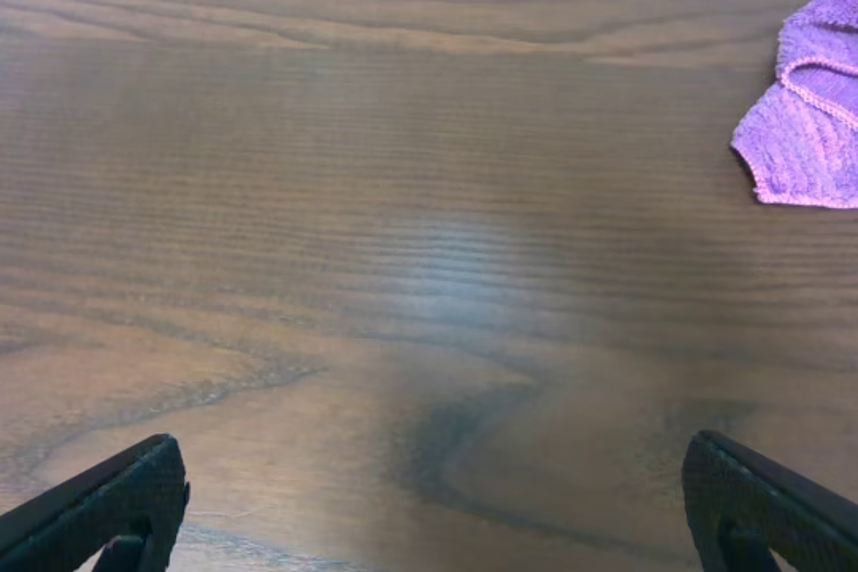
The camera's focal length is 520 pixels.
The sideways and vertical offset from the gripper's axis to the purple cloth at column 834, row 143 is 0.188 metres to the right and 0.032 metres up.
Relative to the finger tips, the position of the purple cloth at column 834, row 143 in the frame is higher.
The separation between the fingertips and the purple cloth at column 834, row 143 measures 0.256 metres.
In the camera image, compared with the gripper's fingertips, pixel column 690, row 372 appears higher.
